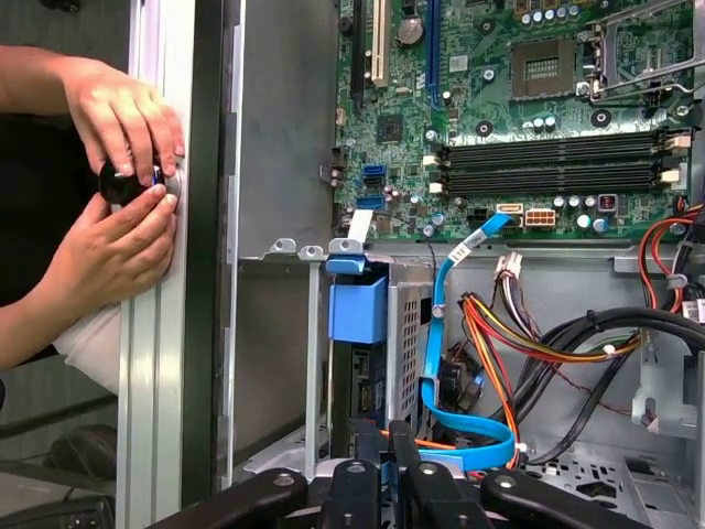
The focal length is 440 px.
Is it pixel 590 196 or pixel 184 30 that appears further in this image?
pixel 184 30

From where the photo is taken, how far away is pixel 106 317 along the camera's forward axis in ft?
2.637

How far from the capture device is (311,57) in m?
0.338

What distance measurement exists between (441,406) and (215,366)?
0.162 meters

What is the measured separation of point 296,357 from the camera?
326 mm

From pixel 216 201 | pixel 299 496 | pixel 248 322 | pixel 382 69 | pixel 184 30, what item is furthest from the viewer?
pixel 184 30

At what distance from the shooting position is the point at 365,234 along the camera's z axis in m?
0.289

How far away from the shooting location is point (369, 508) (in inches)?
3.59

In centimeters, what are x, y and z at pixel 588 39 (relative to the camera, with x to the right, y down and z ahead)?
(16.0, -15.6, 29.1)

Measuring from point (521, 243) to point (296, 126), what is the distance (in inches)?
7.32

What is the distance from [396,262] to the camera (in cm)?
22.0

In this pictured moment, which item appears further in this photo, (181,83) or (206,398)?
(181,83)

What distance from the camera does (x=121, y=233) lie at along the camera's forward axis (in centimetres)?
43.1

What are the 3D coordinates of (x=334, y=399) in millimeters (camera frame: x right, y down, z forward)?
(-9, 63, 213)

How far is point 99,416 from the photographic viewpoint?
1.440m

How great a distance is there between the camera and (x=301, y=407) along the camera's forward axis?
325 millimetres

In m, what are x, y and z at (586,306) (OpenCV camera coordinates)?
(0.164, 0.026, 0.303)

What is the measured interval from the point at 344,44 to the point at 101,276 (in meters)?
0.330

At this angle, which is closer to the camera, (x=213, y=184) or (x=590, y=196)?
(x=213, y=184)

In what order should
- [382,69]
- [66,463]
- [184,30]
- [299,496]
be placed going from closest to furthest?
[299,496] → [382,69] → [184,30] → [66,463]

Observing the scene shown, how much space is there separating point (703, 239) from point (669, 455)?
148 millimetres

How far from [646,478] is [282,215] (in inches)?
11.59

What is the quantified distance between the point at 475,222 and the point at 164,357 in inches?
13.88
